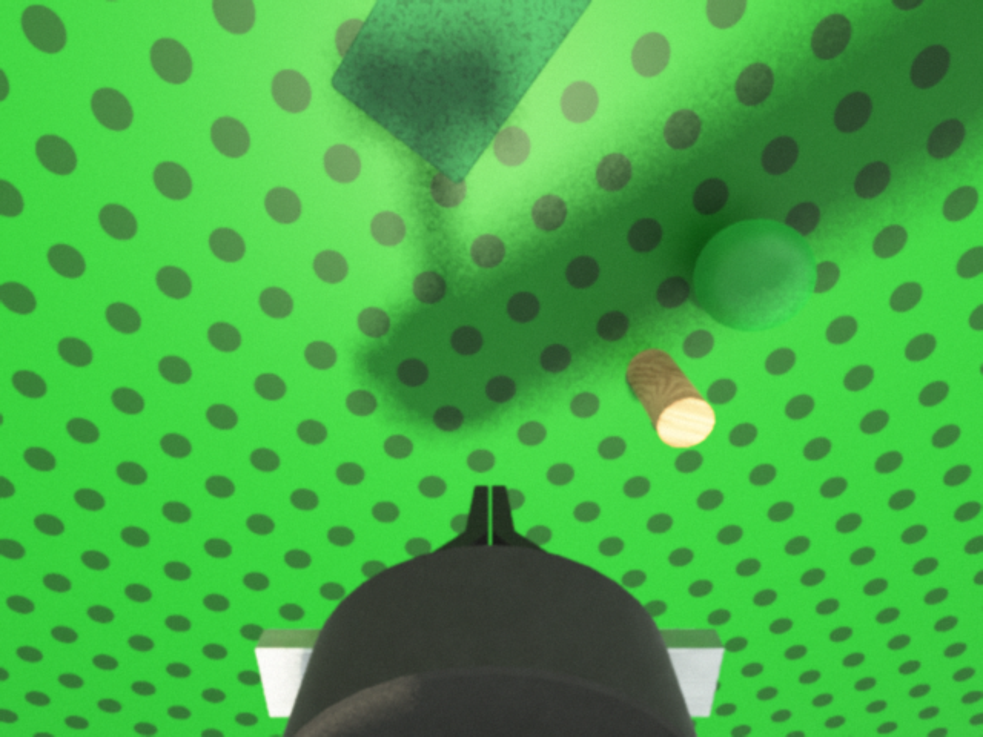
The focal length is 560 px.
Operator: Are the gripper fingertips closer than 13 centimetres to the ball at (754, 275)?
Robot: no
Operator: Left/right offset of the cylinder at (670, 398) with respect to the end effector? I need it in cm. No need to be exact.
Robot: 9 centimetres to the right
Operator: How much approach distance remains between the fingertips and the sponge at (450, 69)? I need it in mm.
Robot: approx. 115 millimetres
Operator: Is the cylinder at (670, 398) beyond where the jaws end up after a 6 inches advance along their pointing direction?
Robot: no
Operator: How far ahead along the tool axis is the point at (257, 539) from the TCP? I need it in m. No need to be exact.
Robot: approx. 0.17 metres
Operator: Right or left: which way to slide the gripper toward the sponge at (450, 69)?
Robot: left
